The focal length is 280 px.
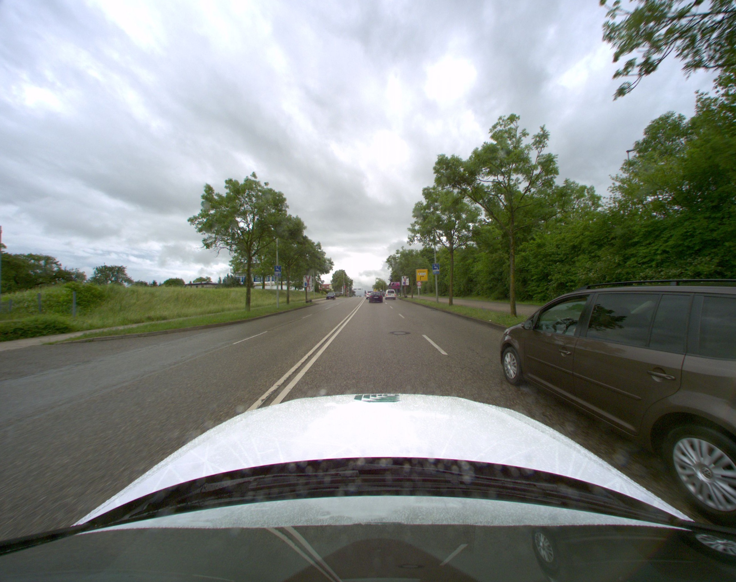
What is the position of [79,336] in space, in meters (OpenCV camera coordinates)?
(-10.80, 1.69, 10.13)

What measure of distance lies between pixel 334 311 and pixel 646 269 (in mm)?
18293

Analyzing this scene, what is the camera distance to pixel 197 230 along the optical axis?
19.2m

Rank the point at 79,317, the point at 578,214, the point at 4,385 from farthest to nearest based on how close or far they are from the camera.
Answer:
the point at 578,214
the point at 79,317
the point at 4,385

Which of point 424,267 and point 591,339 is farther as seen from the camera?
point 424,267

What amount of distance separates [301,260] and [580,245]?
1074 inches

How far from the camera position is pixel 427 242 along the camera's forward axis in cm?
2031

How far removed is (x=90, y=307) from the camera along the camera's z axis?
18.4 metres

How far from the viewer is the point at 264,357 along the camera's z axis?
6.74m

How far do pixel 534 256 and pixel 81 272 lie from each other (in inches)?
2676

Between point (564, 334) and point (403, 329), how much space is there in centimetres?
739

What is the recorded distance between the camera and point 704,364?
1856 millimetres

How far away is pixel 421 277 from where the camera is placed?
116 feet

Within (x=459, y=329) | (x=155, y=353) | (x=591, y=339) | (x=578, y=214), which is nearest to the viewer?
(x=591, y=339)

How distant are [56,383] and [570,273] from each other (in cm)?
2316

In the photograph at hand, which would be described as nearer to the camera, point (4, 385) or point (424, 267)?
point (4, 385)

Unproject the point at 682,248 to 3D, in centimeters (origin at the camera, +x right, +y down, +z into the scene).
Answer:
(1335, -172, 1188)

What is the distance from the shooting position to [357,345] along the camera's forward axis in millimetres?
7659

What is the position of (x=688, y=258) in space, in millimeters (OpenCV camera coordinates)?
(13053, -1247, 11411)

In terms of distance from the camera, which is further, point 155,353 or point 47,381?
point 155,353

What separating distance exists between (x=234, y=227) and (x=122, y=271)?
81.5m

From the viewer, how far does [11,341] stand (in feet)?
32.5

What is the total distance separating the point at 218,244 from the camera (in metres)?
22.2
